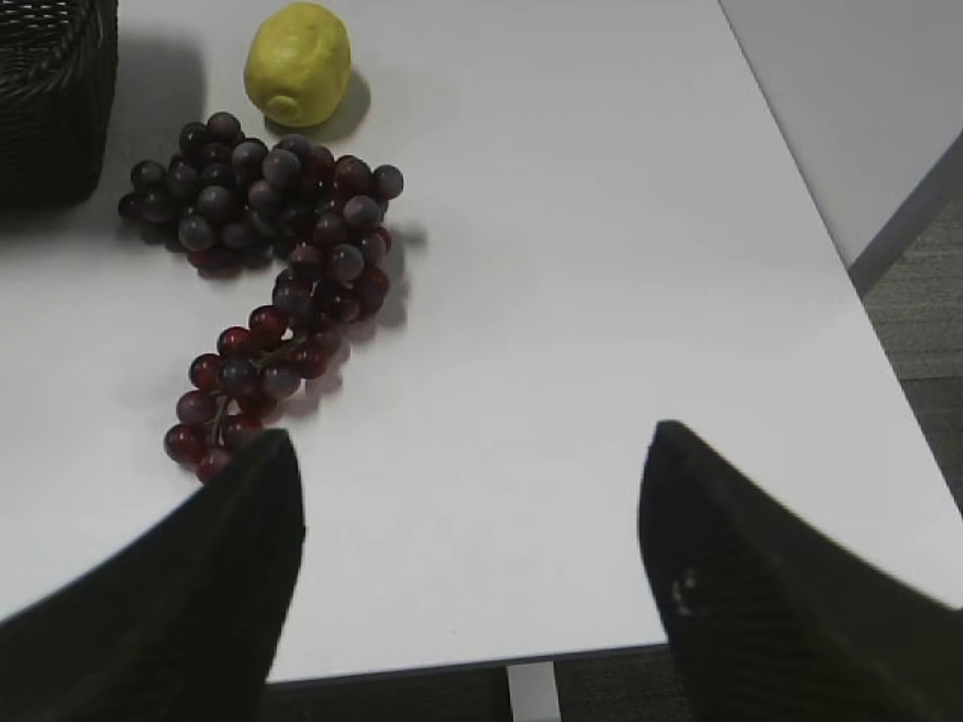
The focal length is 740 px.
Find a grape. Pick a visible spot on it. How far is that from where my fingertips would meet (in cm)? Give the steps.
Where the fingertips would meet: pixel (477, 488), depth: about 12.1 cm
Grape: pixel (282, 166), depth: about 42.2 cm
Forward = object depth - fingertip depth = 42.2 - 12.1 = 30.1 cm
Right of the fingertips: about -11.4 cm
Down from the fingertips: about -12.1 cm
Total distance = sqrt(forward^2 + right^2 + down^2) = sqrt(30.1^2 + (-11.4)^2 + (-12.1)^2) = 34.4 cm
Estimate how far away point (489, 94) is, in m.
0.575
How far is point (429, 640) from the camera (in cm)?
32.9
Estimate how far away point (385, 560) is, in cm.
35.1
